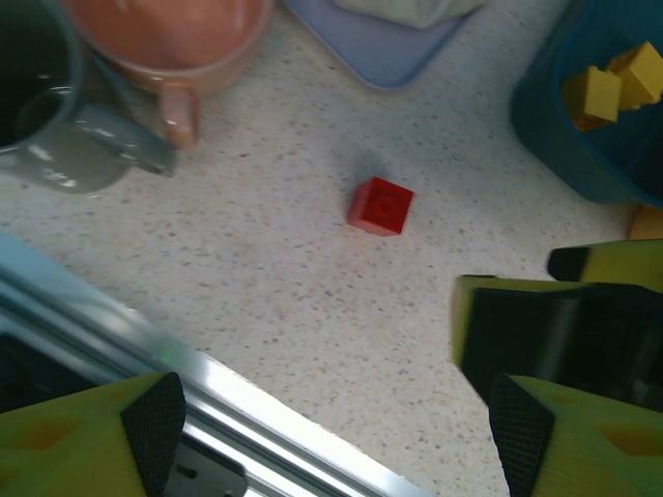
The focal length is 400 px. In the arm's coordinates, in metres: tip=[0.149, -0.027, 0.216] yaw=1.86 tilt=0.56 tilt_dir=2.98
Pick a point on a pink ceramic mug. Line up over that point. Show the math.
Pink ceramic mug: pixel (176, 41)
Where the gripper would land: (265, 301)
Gap right in the picture ≈ -0.063 m
Gap up in the picture ≈ 0.185 m
Picture right, in the arm's axes = (cos(yaw), sin(yaw)) = (cos(1.86), sin(1.86)) = (-0.285, 0.958)
Picture up, in the arm's axes = (-sin(yaw), cos(yaw)) = (-0.958, -0.285)
Move = gap right × picture right + gap up × picture up = -0.063 × (-0.285, 0.958) + 0.185 × (-0.958, -0.285) = (-0.159, -0.113) m
Target = tip + move = (0.149, -0.027) + (-0.159, -0.113) = (-0.010, -0.140) m
Length of the move = √((-0.159)² + (-0.113)²) = 0.195 m
Lined up to begin with (within 0.02 m)? 0.195 ≥ 0.02, so no
